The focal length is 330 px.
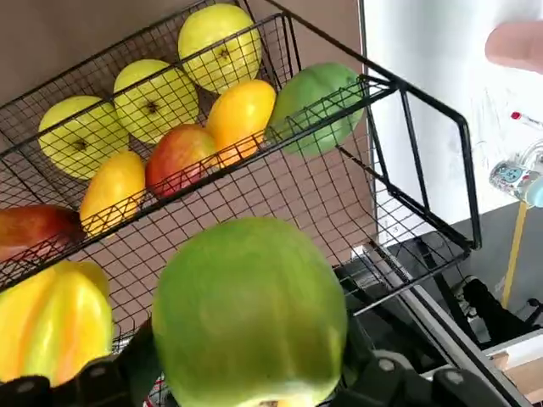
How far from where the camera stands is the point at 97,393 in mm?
91

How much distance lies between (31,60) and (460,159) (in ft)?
2.616

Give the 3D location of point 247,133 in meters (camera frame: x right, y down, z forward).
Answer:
(-0.027, -0.077, 0.354)

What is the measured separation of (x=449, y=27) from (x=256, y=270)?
2.169 ft

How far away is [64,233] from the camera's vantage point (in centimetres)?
36.7

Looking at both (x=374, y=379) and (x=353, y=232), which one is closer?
(x=374, y=379)

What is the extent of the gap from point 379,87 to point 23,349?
0.248m

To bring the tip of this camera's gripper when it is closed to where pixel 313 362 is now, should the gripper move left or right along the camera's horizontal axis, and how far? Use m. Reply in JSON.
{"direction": "right", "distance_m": 0.022}

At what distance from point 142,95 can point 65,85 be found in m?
0.144

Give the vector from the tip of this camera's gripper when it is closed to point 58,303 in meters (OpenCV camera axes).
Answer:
(-0.114, 0.001, 0.030)

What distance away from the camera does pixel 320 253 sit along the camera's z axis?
13.4 cm

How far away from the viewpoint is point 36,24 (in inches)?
16.99

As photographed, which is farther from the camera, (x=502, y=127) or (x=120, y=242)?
(x=502, y=127)

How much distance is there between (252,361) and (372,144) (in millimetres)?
611

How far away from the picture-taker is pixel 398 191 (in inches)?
10.17

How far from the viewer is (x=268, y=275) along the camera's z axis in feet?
0.369

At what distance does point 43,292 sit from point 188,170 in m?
0.167

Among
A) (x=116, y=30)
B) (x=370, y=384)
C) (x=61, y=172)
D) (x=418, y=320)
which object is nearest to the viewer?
(x=370, y=384)

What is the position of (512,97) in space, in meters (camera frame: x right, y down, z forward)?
(0.503, -0.226, 0.682)

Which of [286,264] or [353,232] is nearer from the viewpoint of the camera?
[286,264]

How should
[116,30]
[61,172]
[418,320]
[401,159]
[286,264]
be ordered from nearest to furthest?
[286,264], [116,30], [61,172], [418,320], [401,159]

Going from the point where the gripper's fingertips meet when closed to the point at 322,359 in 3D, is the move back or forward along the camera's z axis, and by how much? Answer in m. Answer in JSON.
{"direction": "back", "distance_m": 0.045}

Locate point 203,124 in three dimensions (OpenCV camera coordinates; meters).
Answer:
(-0.114, -0.133, 0.538)

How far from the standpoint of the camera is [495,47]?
60.1 centimetres

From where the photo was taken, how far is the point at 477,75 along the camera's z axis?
2.092ft

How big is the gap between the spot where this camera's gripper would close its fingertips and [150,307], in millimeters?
628

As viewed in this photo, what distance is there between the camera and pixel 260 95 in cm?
33.6
